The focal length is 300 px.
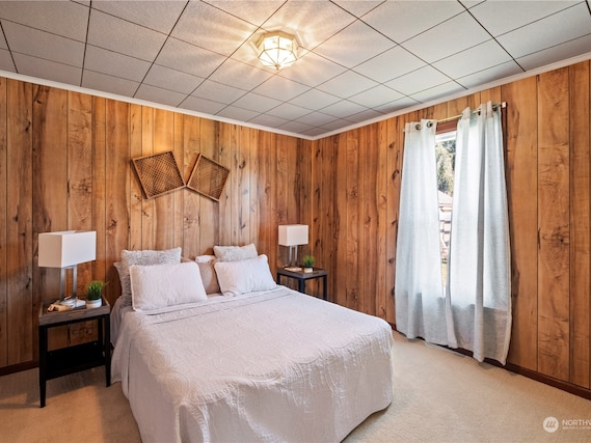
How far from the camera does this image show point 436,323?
3.09 m

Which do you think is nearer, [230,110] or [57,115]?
[57,115]

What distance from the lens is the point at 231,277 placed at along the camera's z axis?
296 cm

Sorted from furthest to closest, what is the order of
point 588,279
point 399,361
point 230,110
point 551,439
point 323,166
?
1. point 323,166
2. point 230,110
3. point 399,361
4. point 588,279
5. point 551,439

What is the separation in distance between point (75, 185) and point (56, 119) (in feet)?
1.92

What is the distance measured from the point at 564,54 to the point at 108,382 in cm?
421

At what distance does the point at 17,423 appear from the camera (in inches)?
74.0

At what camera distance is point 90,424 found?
6.21 feet

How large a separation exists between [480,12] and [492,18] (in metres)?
0.11

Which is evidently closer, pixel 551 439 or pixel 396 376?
pixel 551 439

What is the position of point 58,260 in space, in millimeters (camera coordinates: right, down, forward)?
(-1769, 294, 2196)

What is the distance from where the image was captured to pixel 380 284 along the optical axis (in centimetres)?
363

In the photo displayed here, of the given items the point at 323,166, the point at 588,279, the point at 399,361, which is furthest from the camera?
the point at 323,166

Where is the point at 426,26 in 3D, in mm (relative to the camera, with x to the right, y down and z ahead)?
(799, -1196, 1860)

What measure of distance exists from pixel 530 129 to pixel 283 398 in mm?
2771

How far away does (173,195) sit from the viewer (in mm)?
3237

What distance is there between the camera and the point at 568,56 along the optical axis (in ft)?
7.42

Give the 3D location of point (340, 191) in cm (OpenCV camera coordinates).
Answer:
(60, -41, 410)

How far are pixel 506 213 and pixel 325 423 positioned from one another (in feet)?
7.24

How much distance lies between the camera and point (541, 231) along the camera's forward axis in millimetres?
2462

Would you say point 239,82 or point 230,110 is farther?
point 230,110

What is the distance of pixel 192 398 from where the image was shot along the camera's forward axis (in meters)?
1.31

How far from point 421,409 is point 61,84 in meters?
3.91
